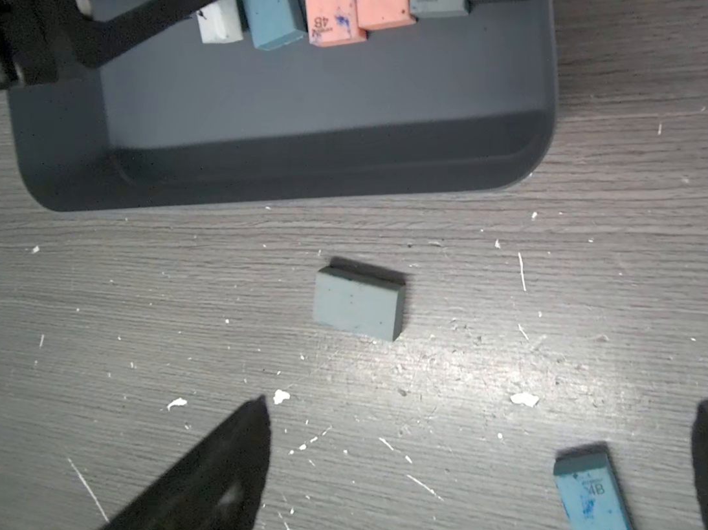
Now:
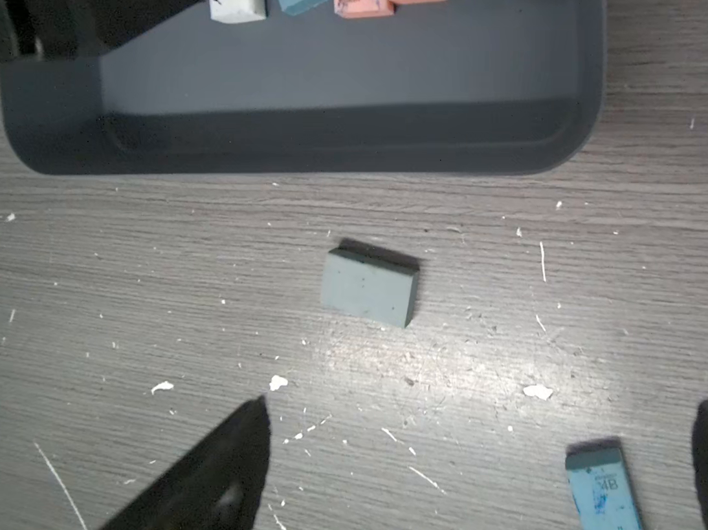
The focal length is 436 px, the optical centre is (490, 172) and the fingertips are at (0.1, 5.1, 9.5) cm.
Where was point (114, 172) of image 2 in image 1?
[122, 205]
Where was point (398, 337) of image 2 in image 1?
[389, 349]
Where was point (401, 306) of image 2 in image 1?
[388, 320]
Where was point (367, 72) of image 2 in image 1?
[344, 97]
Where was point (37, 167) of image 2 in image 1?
[49, 203]
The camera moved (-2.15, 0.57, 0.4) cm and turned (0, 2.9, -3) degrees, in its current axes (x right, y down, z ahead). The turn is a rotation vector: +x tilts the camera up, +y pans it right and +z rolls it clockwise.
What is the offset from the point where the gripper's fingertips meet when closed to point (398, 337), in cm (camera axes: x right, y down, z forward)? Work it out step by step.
In image 1: (389, 349)
Lens distortion: small
Corrected for the turn = (389, 349) rotated by (0, -2.9, 3) degrees = (356, 345)
Shift in x = 356 − 398 = -42 px
Pixels from centre = 356 − 490 = -134 px
Depth = (focal length × move right − pixels from centre × move ahead) ÷ shift = (436 × (-2.15) − (-134) × 0.4) ÷ (-42) = (-937.4 − (-53.6)) ÷ (-42) = -883.8 ÷ (-42) = 21.0 cm
Right of the camera ≈ -4.4 cm
Down from the camera ≈ 7.4 cm
From the fingertips = (right, down, depth) − fingertips = (-4.4, 7.4, 21.0) − (0.1, 5.1, 9.5) = (-4.5, 2.3, 11.5) cm
Would closing now pinch that exact spot? no
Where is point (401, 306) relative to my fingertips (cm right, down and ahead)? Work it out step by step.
In image 1: (388, 320)
Lens distortion: small
Corrected for the turn = (388, 320) rotated by (0, -2.9, 3) degrees = (357, 316)
Shift in x = 357 − 401 = -44 px
Pixels from centre = 357 − 490 = -133 px
Depth = (focal length × move right − pixels from centre × move ahead) ÷ shift = (436 × (-2.15) − (-133) × 0.4) ÷ (-44) = (-937.4 − (-53.2)) ÷ (-44) = -884.2 ÷ (-44) = 20.1 cm
Right of the camera ≈ -4.1 cm
Down from the camera ≈ 5.8 cm
From the fingertips = (right, down, depth) − fingertips = (-4.1, 5.8, 20.1) − (0.1, 5.1, 9.5) = (-4.2, 0.7, 10.6) cm
Would closing now pinch that exact spot? no
